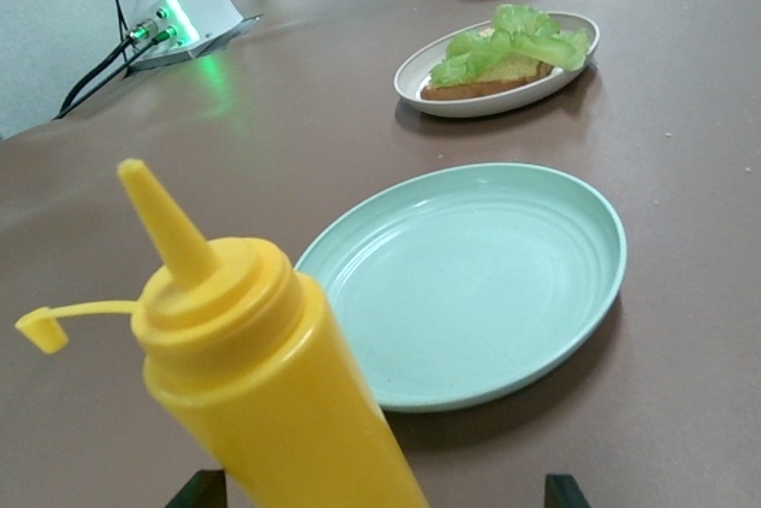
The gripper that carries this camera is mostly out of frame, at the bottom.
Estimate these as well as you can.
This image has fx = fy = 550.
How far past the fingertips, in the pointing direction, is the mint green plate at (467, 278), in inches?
6.7 inches
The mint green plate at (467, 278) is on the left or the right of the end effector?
right
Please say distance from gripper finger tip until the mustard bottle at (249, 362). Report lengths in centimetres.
7.2 centimetres
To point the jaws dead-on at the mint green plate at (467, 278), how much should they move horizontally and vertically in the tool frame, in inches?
right 1.4 inches and up 1.8 inches
